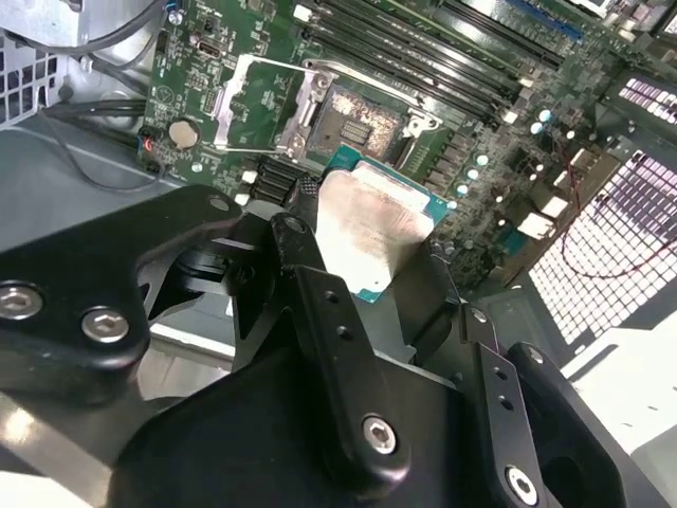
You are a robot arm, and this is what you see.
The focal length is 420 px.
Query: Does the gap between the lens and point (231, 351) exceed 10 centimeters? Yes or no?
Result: Yes.
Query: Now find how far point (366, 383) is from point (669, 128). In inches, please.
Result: 10.2 inches.
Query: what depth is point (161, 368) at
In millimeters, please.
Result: 398 millimeters.
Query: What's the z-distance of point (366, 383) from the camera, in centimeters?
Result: 6.9 centimeters.
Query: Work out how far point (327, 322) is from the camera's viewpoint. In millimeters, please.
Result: 78 millimeters.
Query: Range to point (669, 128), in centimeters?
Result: 23.2 centimeters.
